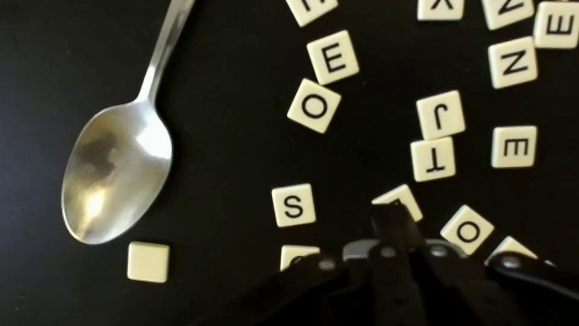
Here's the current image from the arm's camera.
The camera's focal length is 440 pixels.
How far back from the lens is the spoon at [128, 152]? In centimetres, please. 19.5 centimetres
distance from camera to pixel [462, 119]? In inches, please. 7.8 inches
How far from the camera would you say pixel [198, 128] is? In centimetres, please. 20.4 centimetres
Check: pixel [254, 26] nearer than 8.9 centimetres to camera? nope
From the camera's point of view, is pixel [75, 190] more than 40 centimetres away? nope
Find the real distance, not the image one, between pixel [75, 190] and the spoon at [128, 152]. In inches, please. 1.1 inches
